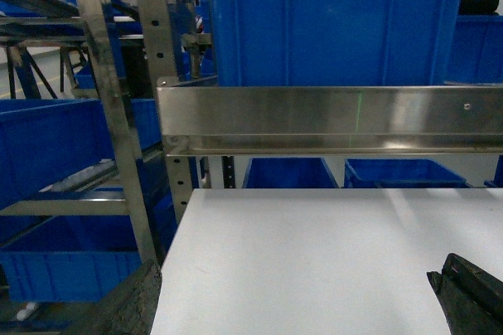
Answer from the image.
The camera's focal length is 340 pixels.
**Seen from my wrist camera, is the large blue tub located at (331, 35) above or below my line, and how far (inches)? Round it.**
Up by 1 in.

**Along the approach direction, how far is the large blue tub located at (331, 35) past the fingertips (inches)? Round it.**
17 in.

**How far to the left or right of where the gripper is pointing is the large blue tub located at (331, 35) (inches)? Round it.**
Right by 3 in.

